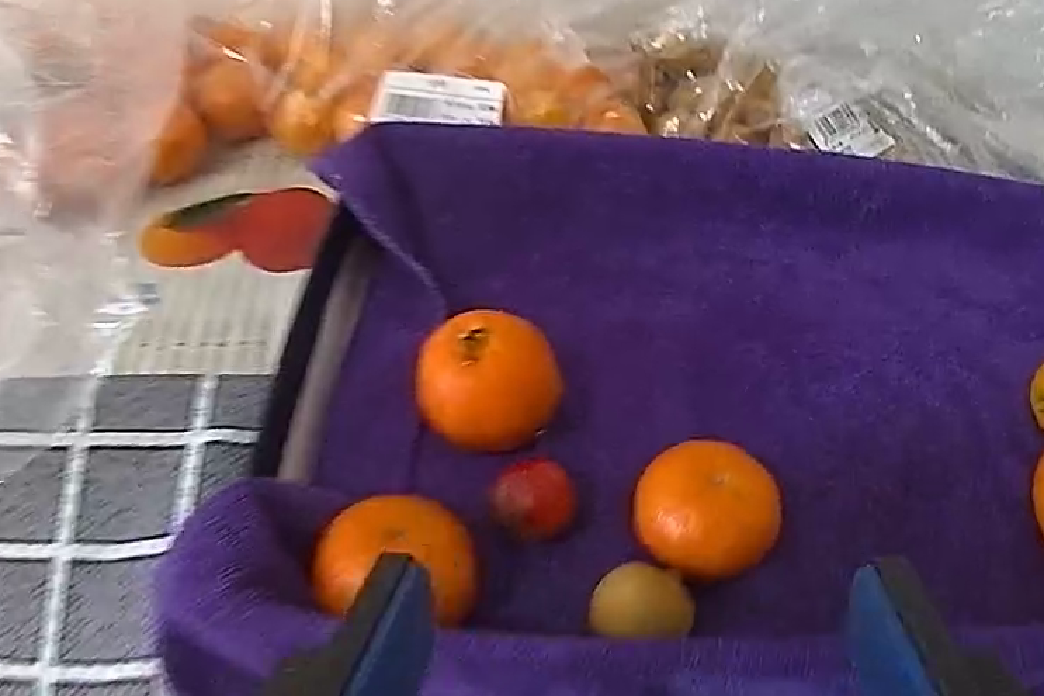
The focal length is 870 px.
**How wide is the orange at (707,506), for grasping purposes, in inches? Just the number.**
1.6

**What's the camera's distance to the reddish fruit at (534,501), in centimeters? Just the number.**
22.7

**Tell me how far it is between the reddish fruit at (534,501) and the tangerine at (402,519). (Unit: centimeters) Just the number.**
3.8

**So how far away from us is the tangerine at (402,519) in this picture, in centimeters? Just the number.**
20.5

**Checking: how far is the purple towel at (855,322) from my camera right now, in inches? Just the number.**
12.4

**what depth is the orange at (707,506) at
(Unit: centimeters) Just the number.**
22.3

